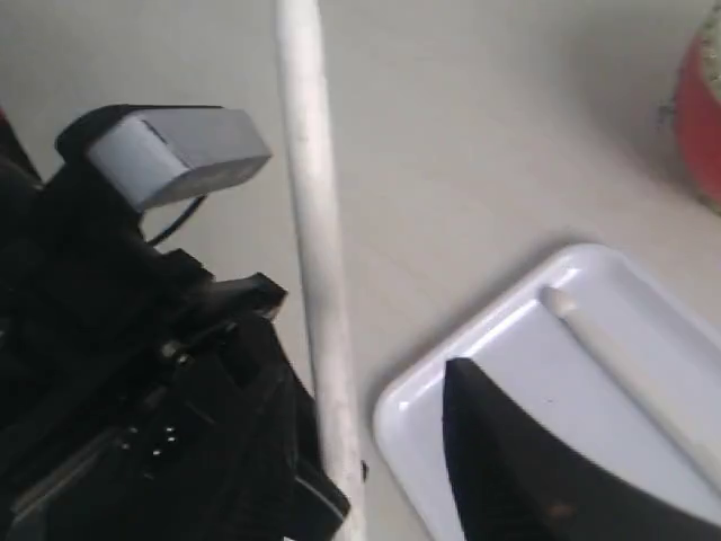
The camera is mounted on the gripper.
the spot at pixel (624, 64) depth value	40.0 cm.
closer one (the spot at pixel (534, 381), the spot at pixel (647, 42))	The spot at pixel (534, 381).
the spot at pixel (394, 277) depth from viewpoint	39.5 cm.
